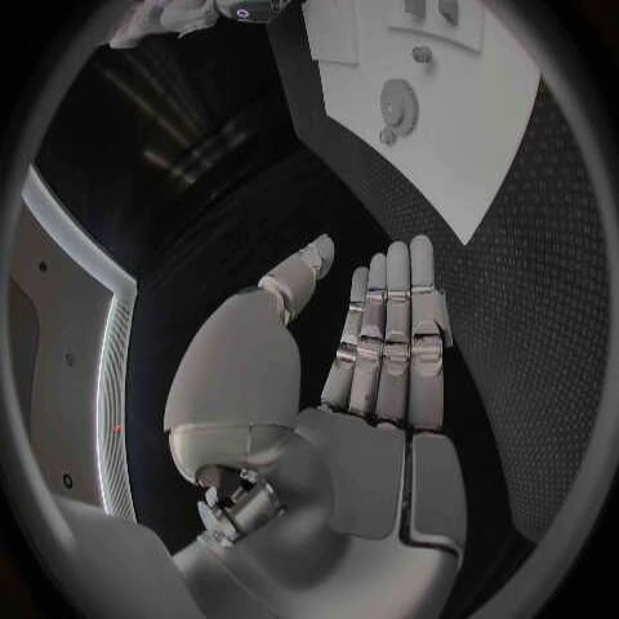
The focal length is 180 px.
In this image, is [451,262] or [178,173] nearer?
[451,262]

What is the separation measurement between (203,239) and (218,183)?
477 mm

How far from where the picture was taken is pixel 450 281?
21.5 centimetres

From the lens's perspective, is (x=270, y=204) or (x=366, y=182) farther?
(x=270, y=204)

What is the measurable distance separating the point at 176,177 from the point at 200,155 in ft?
0.835

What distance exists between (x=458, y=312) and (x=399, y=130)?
0.754ft

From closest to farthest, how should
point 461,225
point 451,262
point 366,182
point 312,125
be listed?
point 461,225
point 451,262
point 366,182
point 312,125

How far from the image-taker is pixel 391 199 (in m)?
0.283

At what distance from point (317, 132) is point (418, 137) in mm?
388

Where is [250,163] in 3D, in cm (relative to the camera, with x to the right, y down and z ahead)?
(-55.7, -107.7, 132.5)

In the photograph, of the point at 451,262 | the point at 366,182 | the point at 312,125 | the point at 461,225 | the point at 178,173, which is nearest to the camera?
the point at 461,225

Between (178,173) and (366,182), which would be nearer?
(366,182)

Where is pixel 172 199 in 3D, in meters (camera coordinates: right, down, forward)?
(-1.216, -0.778, 1.118)

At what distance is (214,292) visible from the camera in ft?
3.032

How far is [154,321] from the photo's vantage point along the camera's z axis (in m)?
0.940

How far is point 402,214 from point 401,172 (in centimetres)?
6.7

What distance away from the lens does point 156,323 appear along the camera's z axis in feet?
3.055

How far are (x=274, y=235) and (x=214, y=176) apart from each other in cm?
86.9

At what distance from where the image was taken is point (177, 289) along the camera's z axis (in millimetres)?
1008

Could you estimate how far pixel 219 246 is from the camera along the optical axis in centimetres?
108.4

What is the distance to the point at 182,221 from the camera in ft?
4.200

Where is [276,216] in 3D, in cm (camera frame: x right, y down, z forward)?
(-23.8, -51.1, 110.1)

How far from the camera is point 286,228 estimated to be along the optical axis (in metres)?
1.031
